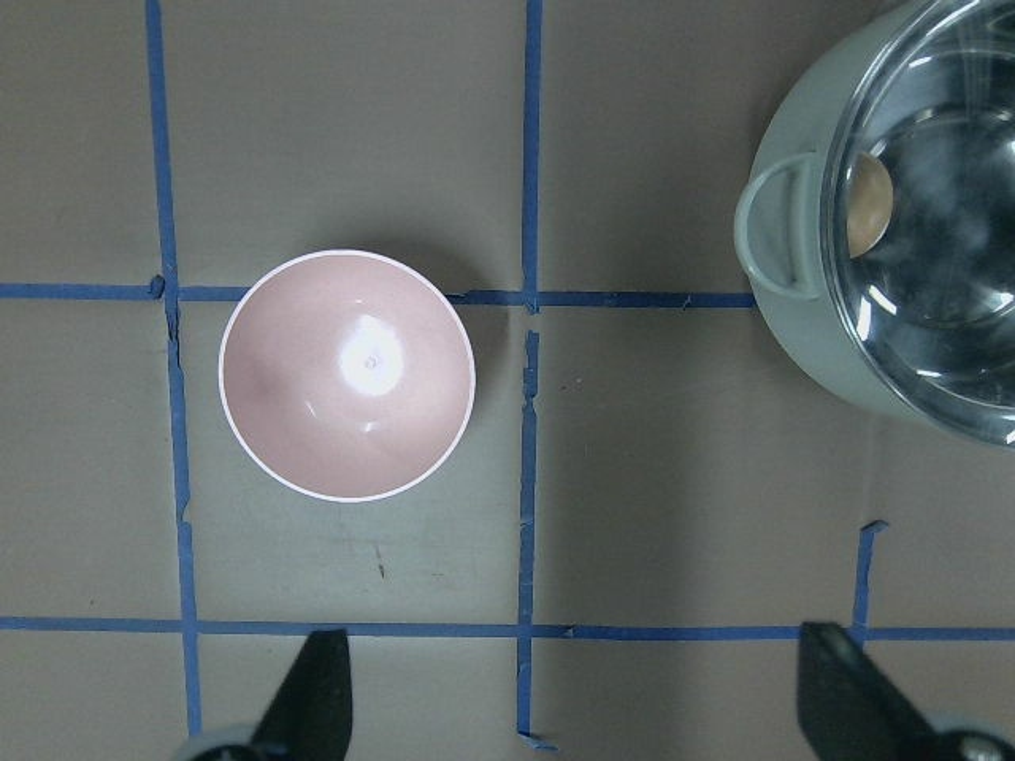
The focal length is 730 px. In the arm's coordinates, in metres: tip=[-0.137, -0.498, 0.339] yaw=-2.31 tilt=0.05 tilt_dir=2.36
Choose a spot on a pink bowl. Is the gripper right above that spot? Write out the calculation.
Pink bowl: pixel (346, 371)
Spot straight below the gripper: (531, 392)
Error right in the picture ≈ -0.122 m
Error up in the picture ≈ 0.016 m
Picture right, in the arm's axes = (cos(yaw), sin(yaw)) = (cos(-2.31), sin(-2.31)) = (-0.674, -0.739)
Picture up, in the arm's axes = (-sin(yaw), cos(yaw)) = (0.739, -0.674)
Move = error right × picture right + error up × picture up = -0.122 × (-0.674, -0.739) + 0.016 × (0.739, -0.674) = (0.094, 0.079) m
Goal = tip + move = (-0.137, -0.498) + (0.094, 0.079) = (-0.043, -0.419) m
Distance to move = √(0.094² + 0.079²) = 0.123 m
Lined up (within 0.02 m)? 0.123 ≥ 0.02, so no
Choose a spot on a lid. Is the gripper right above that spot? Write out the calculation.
Lid: pixel (917, 191)
Spot straight below the gripper: (531, 392)
Error right in the picture ≈ 0.235 m
Error up in the picture ≈ 0.127 m
Picture right, in the arm's axes = (cos(yaw), sin(yaw)) = (cos(-2.31), sin(-2.31)) = (-0.674, -0.739)
Picture up, in the arm's axes = (-sin(yaw), cos(yaw)) = (0.739, -0.674)
Move = error right × picture right + error up × picture up = 0.235 × (-0.674, -0.739) + 0.127 × (0.739, -0.674) = (-0.065, -0.259) m
Goal = tip + move = (-0.137, -0.498) + (-0.065, -0.259) = (-0.202, -0.757) m
Distance to move = √((-0.065)² + (-0.259)²) = 0.267 m
Lined up (within 0.02 m)? 0.267 ≥ 0.02, so no
